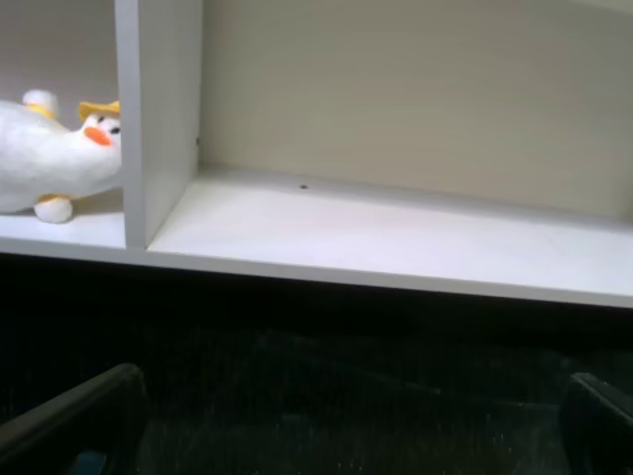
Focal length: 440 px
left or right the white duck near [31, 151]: left
